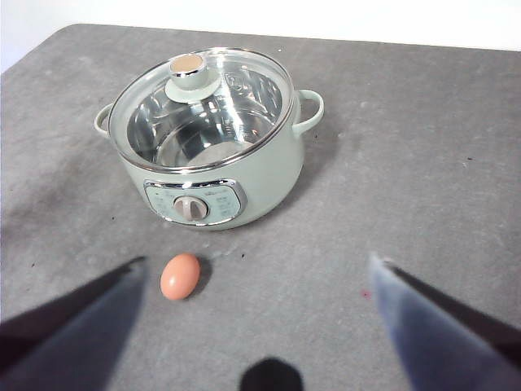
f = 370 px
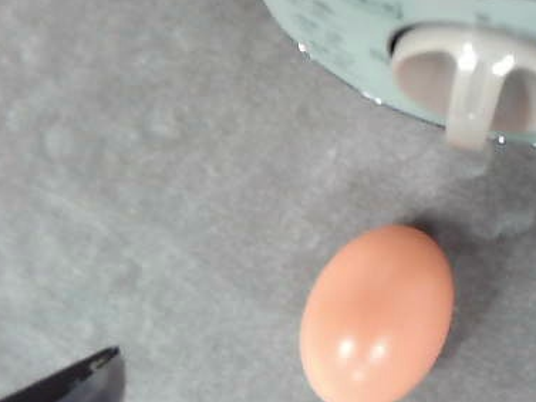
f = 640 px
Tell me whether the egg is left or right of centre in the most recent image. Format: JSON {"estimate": "right"}
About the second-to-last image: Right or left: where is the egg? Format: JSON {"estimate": "left"}
